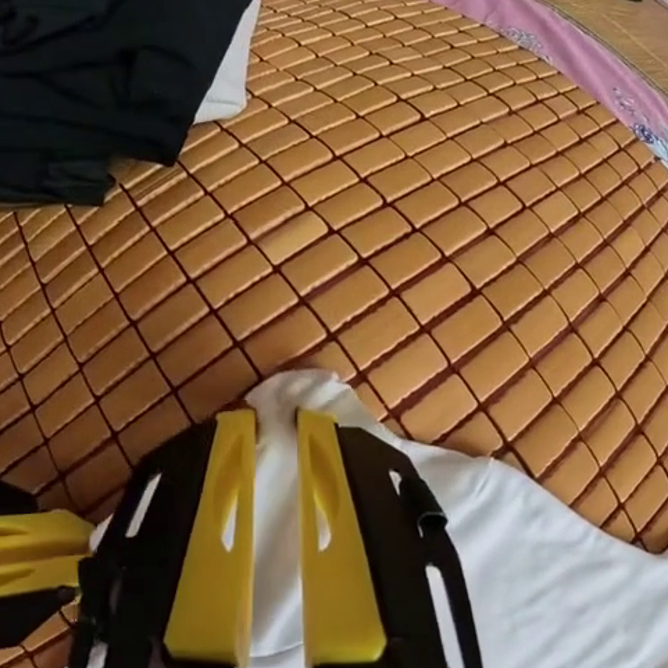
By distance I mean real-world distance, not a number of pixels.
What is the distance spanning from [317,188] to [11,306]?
0.690 feet

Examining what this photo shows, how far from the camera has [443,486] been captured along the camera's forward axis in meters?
0.169

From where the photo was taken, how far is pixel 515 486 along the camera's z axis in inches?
6.75

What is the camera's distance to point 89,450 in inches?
6.63

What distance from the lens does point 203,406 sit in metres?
0.181

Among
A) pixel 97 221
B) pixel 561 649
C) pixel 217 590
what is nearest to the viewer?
pixel 217 590

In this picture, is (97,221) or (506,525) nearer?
(506,525)

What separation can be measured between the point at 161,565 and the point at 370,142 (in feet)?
0.882

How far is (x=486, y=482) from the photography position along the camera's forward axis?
169 millimetres

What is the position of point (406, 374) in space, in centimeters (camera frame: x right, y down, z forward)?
(3.7, 2.0, 19.5)

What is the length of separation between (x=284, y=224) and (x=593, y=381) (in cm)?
20.2

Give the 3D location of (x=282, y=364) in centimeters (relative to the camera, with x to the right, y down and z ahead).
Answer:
(-2.5, 1.5, 19.1)

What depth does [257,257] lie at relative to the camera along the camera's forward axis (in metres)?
0.214

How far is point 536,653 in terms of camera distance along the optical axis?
144 mm

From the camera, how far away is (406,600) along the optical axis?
0.059 metres

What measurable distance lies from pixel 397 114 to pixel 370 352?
187mm

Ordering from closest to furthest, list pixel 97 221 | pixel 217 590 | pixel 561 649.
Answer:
pixel 217 590, pixel 561 649, pixel 97 221

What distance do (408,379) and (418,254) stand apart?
0.073 metres

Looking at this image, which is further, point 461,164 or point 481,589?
point 461,164

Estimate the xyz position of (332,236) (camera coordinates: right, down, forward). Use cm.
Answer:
(0.0, -5.5, 22.2)

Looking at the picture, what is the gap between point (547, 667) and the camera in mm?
141

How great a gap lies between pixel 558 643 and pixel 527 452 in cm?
10.8

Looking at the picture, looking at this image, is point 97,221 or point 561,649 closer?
point 561,649
